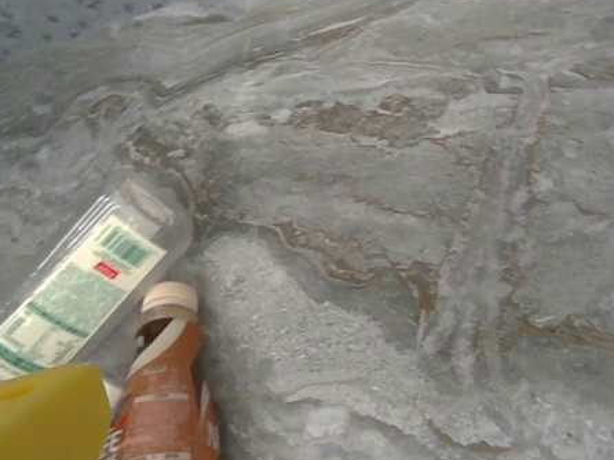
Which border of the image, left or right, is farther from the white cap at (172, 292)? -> Right
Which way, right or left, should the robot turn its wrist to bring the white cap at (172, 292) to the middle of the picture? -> Left
